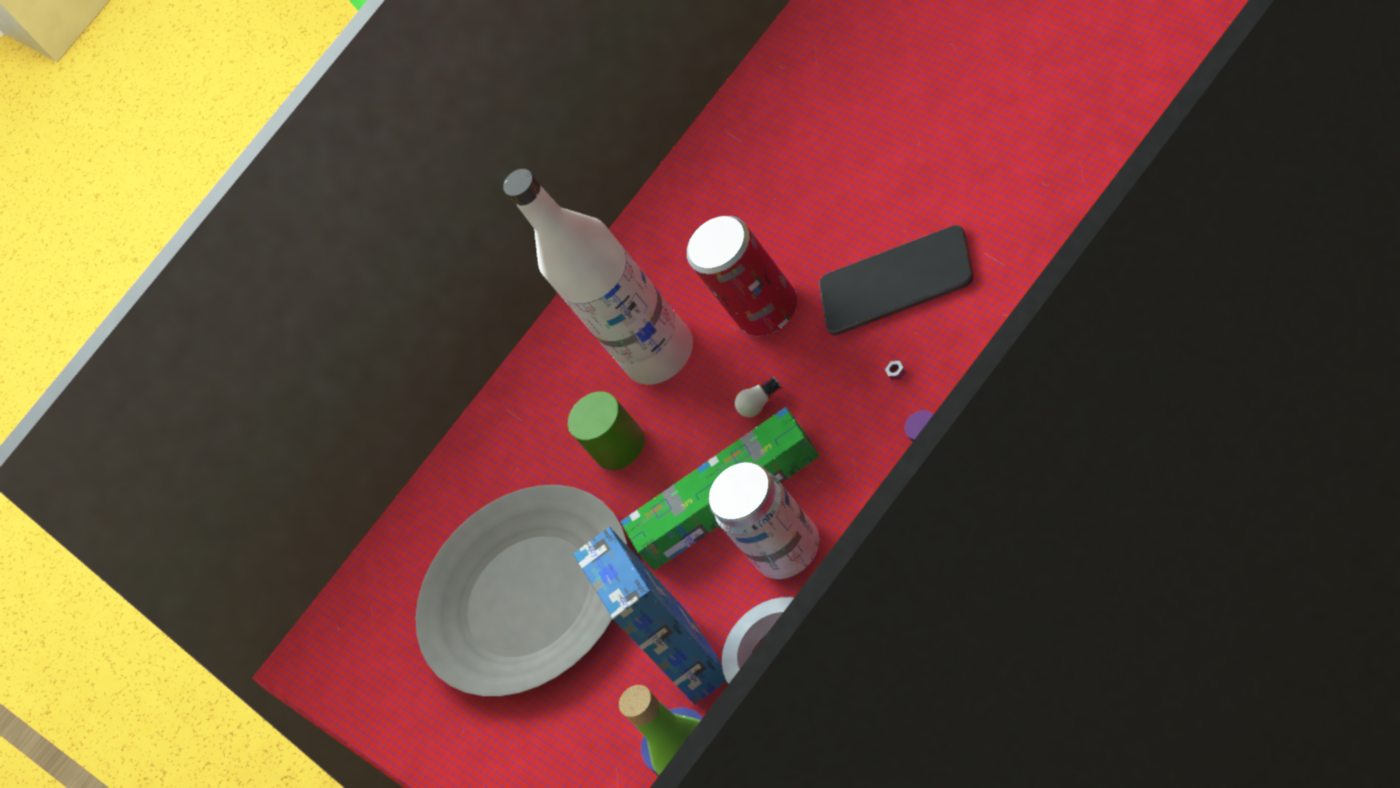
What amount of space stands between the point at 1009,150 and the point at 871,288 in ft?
0.64

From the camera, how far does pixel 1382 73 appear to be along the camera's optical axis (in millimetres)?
2910

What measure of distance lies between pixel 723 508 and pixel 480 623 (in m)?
0.33

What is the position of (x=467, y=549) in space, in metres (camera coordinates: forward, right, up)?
(3.435, -0.228, -0.153)

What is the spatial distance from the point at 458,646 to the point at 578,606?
128mm

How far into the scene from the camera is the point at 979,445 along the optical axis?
106.96 inches

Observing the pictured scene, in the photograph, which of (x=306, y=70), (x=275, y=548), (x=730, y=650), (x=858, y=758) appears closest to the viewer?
(x=858, y=758)

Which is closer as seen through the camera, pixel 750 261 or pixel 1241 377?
pixel 1241 377

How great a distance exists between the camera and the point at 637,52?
3.81m

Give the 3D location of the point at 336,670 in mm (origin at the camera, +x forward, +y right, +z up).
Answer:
(3444, -357, -272)

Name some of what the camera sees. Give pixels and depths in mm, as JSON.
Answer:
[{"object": "box", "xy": [690, 495], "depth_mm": 3318}, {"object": "cylinder", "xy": [606, 431], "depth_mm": 3375}]

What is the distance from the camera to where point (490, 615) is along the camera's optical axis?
11.121 feet

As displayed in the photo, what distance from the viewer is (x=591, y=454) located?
3.41 metres

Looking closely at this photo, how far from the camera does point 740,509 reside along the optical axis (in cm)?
318.3

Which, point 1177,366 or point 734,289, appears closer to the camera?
point 1177,366

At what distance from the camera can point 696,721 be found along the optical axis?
9.945 ft

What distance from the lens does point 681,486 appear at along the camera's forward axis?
3.33 m

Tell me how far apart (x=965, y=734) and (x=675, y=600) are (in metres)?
0.47
